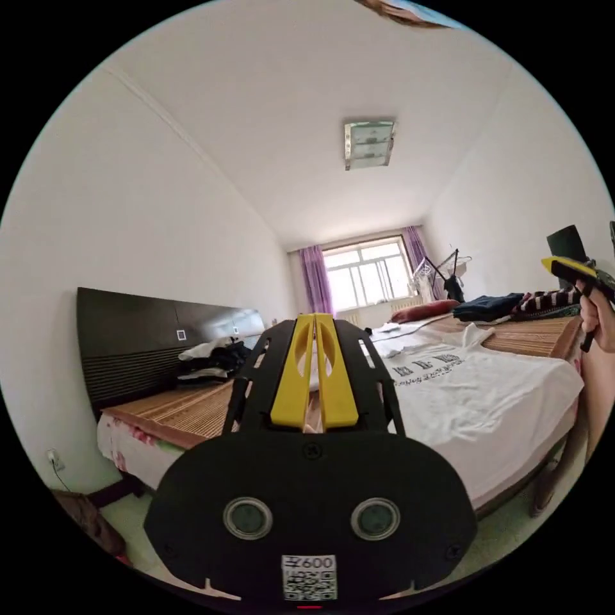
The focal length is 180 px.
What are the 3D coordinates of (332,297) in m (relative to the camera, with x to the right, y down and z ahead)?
(0.675, -0.540, 5.567)

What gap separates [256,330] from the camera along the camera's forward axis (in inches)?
108.74

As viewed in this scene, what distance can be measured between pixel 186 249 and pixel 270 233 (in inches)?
129.75

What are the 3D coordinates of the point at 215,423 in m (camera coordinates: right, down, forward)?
(-0.327, 0.372, 0.499)

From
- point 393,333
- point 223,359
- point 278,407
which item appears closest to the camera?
point 278,407

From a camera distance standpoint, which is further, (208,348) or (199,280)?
(199,280)

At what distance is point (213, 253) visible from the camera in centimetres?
202.5

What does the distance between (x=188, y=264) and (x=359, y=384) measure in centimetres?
205.9

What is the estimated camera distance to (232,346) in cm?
116.7

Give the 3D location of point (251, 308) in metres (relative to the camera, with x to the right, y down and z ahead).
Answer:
(-0.976, -0.107, 2.864)

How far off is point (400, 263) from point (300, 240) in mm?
3336

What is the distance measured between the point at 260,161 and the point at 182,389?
3.303 m

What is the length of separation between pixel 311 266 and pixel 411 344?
5.009 metres

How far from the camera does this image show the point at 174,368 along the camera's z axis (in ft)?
3.778

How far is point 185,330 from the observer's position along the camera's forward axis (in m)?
1.385

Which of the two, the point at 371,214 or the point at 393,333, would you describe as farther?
the point at 371,214

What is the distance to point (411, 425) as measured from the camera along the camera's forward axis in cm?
33.5

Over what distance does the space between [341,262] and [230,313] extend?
14.746 ft

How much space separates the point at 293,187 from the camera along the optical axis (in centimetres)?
308.4

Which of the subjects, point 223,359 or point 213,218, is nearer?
point 223,359

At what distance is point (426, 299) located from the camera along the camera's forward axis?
3.781 meters

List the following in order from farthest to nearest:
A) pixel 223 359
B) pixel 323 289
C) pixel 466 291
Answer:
pixel 323 289 → pixel 466 291 → pixel 223 359

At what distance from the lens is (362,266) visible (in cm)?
566.5
